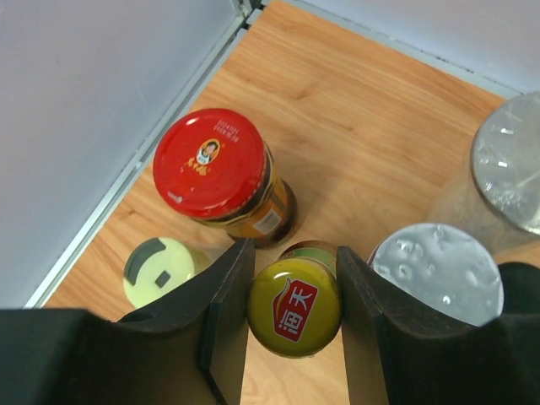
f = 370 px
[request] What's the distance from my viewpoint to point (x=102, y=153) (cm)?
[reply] It's about 39.6cm away.
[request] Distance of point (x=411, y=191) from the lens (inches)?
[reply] The camera is 12.1in from point (x=411, y=191).
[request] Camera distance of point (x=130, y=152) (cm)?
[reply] Approximately 42.7cm.
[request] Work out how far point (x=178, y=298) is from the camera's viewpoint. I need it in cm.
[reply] That's 8.9cm.
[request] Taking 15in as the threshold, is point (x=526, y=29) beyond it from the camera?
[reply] no
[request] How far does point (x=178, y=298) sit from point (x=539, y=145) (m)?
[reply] Roughly 0.160m in a straight line.
